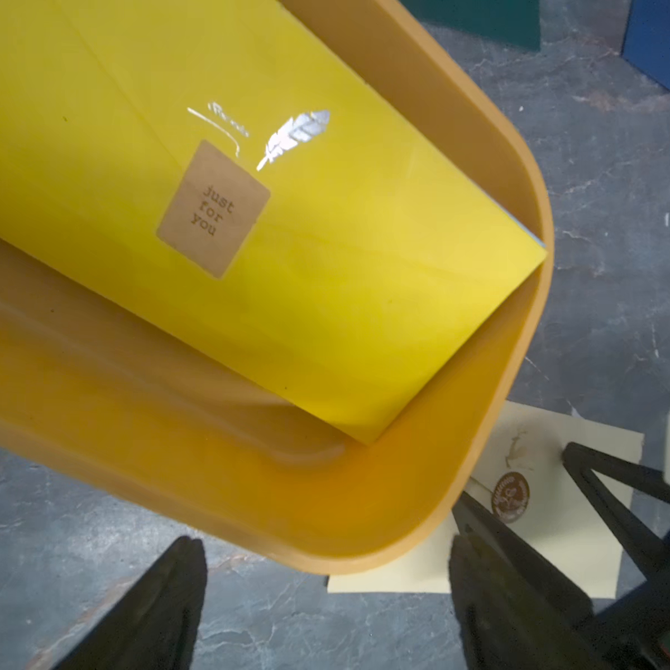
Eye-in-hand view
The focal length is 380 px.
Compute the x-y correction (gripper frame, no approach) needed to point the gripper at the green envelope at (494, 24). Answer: right by 9.6 centimeters and up by 14.0 centimeters
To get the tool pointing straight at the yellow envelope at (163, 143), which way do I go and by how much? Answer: left by 5.1 centimeters and up by 8.6 centimeters
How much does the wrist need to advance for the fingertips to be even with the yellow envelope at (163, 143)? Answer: 6.9 centimeters
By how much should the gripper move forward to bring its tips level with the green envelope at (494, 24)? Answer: 20.0 centimeters
